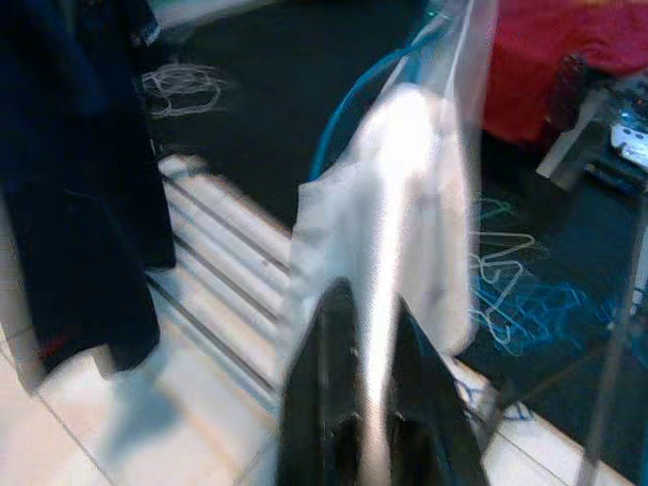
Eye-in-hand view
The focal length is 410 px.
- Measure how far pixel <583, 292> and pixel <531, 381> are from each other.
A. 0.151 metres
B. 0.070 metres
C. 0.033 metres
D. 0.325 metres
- D
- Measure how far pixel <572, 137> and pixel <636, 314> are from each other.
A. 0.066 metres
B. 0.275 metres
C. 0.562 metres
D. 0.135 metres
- C
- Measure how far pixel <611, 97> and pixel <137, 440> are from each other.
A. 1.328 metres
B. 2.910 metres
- A
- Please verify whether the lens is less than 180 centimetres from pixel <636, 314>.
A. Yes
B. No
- A
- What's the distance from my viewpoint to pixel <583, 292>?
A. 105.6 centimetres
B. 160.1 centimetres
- A
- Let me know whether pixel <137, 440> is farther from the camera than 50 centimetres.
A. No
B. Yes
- B
